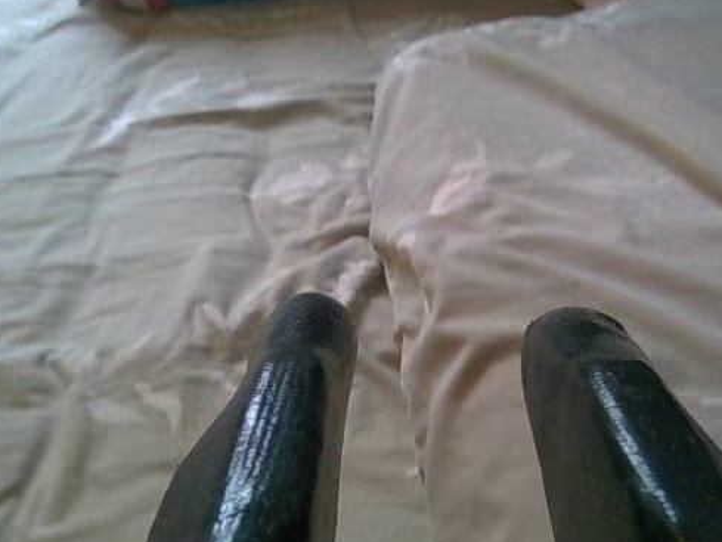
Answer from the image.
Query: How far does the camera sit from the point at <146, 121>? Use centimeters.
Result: roughly 65.8 centimeters
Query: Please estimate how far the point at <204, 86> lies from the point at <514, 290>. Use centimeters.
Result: roughly 52.9 centimeters
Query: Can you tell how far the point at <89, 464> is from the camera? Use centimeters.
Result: roughly 36.3 centimeters
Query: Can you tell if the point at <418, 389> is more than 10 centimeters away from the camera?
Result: yep
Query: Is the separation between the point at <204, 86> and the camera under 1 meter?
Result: yep
